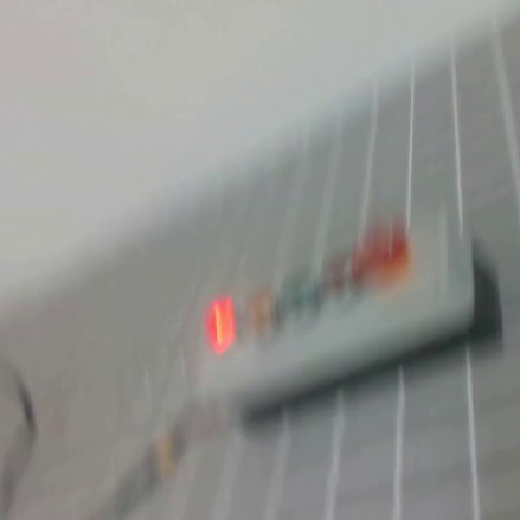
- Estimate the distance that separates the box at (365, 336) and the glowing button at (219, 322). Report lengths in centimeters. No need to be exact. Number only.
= 11
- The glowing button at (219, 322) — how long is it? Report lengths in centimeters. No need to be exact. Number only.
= 4
